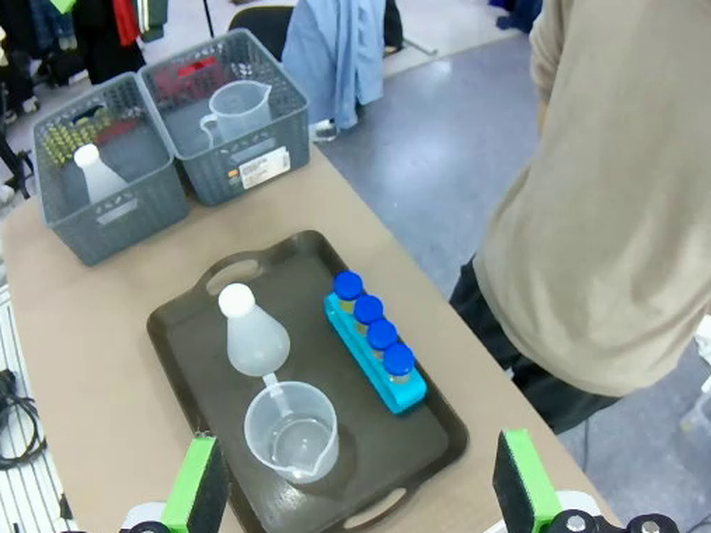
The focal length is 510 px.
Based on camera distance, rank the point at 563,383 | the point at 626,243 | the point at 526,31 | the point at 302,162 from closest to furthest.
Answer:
the point at 626,243
the point at 563,383
the point at 302,162
the point at 526,31

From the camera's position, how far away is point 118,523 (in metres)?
0.543

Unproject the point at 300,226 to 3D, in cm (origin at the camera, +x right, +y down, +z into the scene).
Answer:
(-8.5, -6.3, 78.8)

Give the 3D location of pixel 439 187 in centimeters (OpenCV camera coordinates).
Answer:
(34.0, -32.3, 203.4)

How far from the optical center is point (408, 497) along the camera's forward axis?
531 mm

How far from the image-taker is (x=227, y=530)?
0.542 meters

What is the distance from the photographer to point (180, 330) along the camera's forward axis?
27.22 inches

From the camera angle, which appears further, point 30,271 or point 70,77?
point 70,77

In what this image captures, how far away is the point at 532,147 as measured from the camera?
2.160 metres

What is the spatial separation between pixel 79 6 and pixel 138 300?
131.8cm

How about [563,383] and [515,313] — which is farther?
[563,383]

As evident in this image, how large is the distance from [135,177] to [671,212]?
0.828 metres

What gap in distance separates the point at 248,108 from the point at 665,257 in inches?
26.43

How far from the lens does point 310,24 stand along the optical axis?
67.60 inches

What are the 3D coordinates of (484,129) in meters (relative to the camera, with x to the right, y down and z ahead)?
(0.586, -0.629, 2.226)

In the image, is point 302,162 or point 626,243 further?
point 302,162

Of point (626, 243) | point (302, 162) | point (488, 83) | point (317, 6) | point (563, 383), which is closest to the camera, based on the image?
point (626, 243)

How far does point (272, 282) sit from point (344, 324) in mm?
150

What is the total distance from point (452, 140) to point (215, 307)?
172.1 cm

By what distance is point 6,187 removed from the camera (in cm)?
205.2

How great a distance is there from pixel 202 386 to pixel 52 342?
274 mm

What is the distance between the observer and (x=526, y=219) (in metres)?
0.625

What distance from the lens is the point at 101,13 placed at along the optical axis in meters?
1.459
